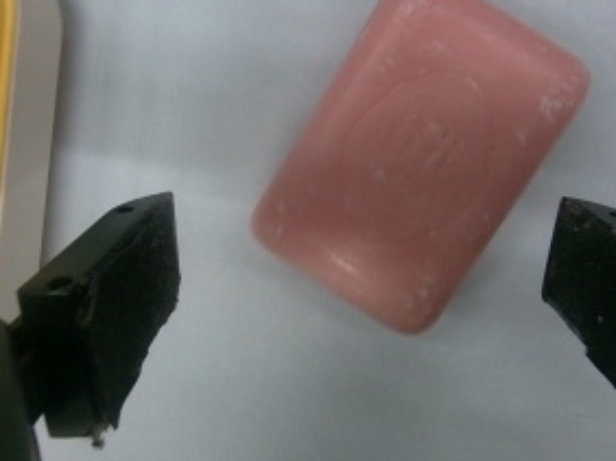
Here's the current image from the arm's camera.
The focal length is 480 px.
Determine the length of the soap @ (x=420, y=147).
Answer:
77 millimetres
